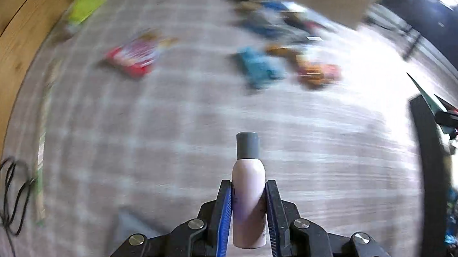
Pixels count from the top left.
- the small pink bottle near (249, 218) how wide
[mm] Reply in plain English.
- Around 17 mm, I'd say.
- Tell me the distance between the camera and the small pink bottle near (249, 218). [mm] Reply in plain English.
- Looks like 101 mm.
